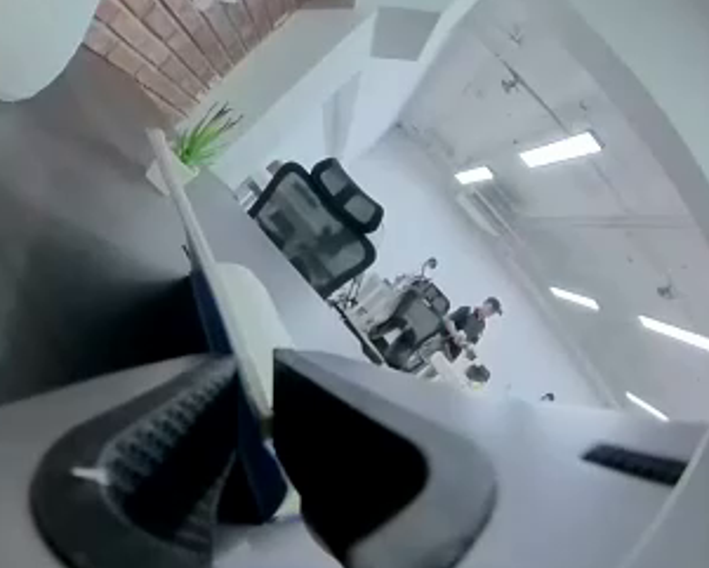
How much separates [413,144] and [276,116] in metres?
4.159

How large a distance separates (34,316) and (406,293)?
3.368 meters

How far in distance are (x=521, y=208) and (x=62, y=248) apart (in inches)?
222.54

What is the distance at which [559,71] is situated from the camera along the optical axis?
2.569m

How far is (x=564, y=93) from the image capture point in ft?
9.017

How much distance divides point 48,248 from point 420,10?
1.230 m

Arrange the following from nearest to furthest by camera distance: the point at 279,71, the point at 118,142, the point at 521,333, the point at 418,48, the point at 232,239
the point at 118,142, the point at 232,239, the point at 279,71, the point at 418,48, the point at 521,333

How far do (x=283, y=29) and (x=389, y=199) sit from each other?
4.086 meters

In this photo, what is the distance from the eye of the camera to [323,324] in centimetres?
62.2

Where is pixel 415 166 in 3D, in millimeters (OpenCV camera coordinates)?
(909, -1605, 4929)

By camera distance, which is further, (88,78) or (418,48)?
(418,48)

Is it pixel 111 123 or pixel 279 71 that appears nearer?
pixel 111 123

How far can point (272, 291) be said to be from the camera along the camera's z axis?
0.499 meters

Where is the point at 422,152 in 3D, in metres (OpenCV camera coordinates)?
(1.022, -1.796, 4.886)

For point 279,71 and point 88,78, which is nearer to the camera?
point 88,78

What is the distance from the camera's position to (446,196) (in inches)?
198.85

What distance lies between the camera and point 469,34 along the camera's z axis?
2.879 metres

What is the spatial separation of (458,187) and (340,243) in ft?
13.539

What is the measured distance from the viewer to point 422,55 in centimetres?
127.0

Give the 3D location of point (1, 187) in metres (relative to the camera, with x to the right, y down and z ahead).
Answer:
(-0.203, -0.044, 0.136)

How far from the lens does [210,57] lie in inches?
31.30

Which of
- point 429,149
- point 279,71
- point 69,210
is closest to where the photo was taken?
point 69,210

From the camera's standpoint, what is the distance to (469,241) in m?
5.191
